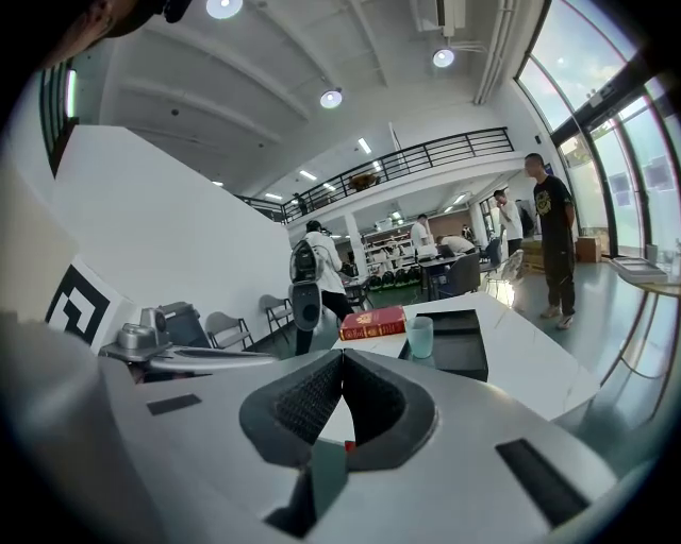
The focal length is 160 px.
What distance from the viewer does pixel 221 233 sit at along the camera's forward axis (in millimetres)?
2113

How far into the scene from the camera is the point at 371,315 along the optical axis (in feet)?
2.271

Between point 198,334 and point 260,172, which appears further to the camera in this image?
point 260,172

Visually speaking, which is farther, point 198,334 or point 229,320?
point 229,320

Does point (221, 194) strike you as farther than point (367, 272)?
No

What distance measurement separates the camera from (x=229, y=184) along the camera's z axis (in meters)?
4.676

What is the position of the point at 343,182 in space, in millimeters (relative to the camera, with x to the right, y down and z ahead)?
(49, -2661, 4447)

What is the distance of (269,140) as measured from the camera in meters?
3.727

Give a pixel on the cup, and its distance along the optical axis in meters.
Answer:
(418,336), 0.382 meters

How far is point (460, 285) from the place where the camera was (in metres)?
1.416

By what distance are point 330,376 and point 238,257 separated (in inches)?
110.53

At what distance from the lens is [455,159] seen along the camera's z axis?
10.099ft

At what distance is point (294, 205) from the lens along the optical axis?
17.131 feet

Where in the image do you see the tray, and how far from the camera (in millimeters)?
(464, 341), 378 millimeters

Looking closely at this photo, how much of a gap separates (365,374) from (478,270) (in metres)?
1.931

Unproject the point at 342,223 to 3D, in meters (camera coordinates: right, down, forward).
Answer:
(0.018, -1.521, 5.017)

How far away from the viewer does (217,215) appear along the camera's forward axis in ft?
6.790

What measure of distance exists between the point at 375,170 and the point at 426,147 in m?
1.545

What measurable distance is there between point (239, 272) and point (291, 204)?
403.9 centimetres
